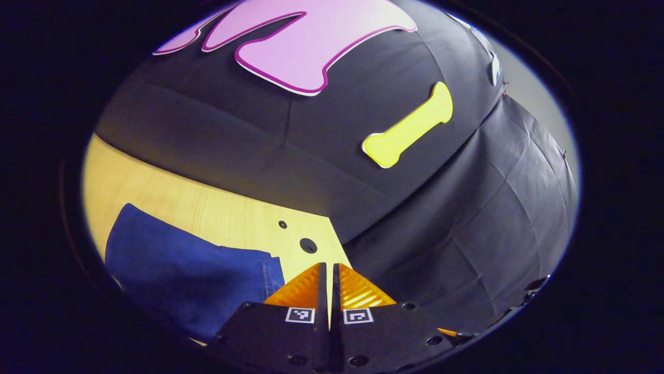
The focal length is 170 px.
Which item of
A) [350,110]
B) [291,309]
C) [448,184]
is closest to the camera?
[291,309]

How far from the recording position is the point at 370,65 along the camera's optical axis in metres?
0.207

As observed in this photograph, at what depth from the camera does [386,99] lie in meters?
0.271

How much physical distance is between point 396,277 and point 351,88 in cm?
79.8

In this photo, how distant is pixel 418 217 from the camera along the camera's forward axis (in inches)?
22.54

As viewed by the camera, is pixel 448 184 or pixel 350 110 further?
pixel 448 184

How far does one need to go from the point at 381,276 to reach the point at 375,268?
0.056 meters

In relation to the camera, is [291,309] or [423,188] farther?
[423,188]

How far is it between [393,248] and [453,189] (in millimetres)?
360

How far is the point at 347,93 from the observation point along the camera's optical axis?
247 millimetres

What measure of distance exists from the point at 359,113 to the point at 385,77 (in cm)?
10.2

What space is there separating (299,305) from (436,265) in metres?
0.760

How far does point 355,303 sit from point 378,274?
27.56 inches

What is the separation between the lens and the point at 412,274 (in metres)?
0.598

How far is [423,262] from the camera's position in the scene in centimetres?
57.9

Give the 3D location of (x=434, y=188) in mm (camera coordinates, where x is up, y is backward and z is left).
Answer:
(6, -540, -386)

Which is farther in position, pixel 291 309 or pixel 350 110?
pixel 350 110

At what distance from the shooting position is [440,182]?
52.8 centimetres

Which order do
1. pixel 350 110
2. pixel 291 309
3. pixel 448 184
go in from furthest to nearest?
pixel 448 184, pixel 350 110, pixel 291 309

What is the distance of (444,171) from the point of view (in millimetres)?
515

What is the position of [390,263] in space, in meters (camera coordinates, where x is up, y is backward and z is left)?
(-0.362, -0.621, -0.256)

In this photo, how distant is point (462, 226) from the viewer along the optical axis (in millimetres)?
506

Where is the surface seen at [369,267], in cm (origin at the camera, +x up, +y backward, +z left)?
(-38.6, -64.5, -16.6)
